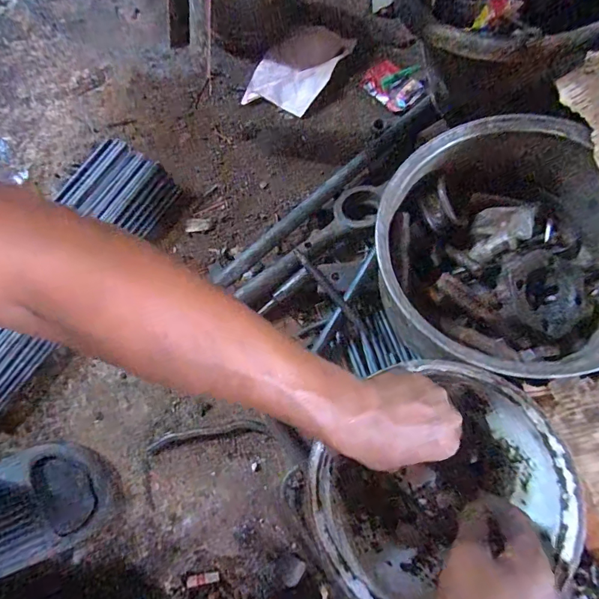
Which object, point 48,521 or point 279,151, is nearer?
point 48,521

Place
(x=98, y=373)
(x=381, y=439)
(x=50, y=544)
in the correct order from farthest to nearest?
1. (x=98, y=373)
2. (x=50, y=544)
3. (x=381, y=439)

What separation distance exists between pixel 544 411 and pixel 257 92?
540 mm

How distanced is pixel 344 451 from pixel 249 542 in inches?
8.63

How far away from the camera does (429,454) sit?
1.091ft

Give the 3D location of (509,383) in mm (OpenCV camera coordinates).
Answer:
(176, 70, 343)

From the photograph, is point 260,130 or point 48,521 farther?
point 260,130

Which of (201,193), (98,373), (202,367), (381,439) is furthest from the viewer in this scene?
(201,193)

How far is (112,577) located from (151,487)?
90 millimetres

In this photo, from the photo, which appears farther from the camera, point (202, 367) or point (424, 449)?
point (424, 449)

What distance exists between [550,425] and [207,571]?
0.369 metres

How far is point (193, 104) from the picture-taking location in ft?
1.993

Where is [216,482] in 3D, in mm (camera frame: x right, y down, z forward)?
(-93, 205, 458)

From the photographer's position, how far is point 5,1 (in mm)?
670

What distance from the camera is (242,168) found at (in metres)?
0.571

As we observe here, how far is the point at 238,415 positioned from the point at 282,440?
0.058 meters

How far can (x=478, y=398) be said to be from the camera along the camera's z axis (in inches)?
15.90

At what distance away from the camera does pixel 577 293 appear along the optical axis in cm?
37.3

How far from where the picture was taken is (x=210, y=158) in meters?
0.581

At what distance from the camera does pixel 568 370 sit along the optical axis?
12.02 inches

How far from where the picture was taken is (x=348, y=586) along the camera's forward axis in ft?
1.128

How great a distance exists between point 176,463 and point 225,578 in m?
0.129

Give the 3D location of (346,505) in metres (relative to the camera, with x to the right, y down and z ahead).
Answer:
(0.048, 0.211, 0.419)
